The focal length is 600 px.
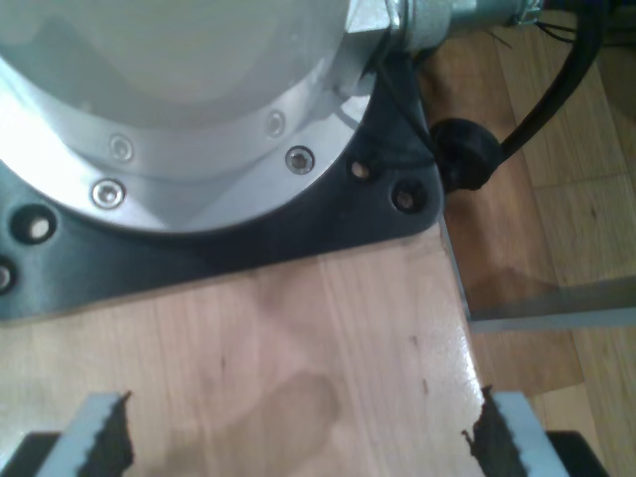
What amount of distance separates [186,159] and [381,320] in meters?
0.08

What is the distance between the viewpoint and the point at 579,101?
1190 mm

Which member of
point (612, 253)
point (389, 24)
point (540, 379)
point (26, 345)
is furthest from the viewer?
point (612, 253)

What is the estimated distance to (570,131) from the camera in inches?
46.34

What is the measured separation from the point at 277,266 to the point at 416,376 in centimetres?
5.6

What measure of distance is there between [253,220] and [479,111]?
42.77 inches

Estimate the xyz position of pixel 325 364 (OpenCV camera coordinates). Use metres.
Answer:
(0.002, 0.038, 0.189)

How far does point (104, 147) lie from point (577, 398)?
3.536ft

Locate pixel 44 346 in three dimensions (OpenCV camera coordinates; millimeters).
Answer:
(-79, 30, 175)

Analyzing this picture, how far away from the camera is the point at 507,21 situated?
18.0 centimetres

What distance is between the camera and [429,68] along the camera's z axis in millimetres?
1179

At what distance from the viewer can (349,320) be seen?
0.630ft

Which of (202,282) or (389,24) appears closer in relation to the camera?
(389,24)

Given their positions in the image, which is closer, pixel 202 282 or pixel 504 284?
pixel 202 282

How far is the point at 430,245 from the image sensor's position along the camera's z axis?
0.20m

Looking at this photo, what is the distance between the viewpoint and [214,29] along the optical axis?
0.11 m

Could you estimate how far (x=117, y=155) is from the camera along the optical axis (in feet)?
0.54
